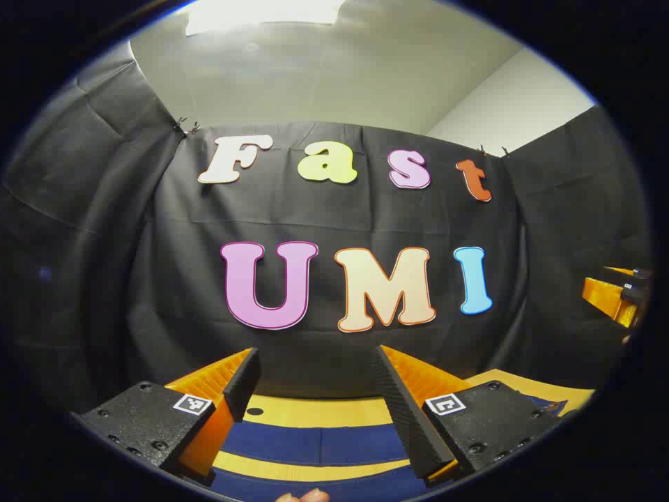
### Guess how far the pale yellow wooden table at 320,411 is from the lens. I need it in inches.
about 21.3 in

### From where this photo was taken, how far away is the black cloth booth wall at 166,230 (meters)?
about 0.670 m

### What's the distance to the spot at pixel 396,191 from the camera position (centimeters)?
about 82.8 cm

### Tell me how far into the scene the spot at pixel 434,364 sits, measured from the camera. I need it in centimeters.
about 68.8 cm

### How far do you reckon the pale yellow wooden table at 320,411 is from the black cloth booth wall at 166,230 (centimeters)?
about 91.3 cm

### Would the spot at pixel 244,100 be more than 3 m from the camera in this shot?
no

